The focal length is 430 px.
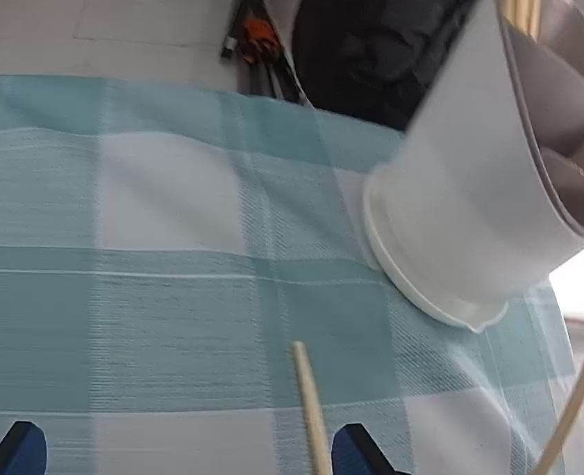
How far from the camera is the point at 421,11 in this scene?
0.40 meters

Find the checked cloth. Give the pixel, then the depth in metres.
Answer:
(119, 319), 0.157 metres

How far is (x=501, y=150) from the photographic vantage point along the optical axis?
0.15m

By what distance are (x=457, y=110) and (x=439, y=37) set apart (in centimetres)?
31.1

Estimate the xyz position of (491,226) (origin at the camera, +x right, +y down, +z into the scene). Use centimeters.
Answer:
(8.8, -0.8, 17.4)

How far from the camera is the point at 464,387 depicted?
0.701 ft

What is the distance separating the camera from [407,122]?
0.50 metres

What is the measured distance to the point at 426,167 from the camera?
19.4cm

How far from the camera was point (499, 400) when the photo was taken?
22.3cm

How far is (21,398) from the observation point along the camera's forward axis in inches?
4.81

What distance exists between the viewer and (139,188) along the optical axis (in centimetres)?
19.7

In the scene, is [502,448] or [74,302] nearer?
[74,302]

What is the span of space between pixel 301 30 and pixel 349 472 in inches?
24.69

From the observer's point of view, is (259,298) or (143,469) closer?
(143,469)

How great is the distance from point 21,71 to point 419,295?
0.97m

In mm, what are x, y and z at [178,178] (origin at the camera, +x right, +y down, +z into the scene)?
(-56, -31, 210)

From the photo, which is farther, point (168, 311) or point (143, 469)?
point (168, 311)

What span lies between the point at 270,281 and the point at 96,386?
9.1 cm
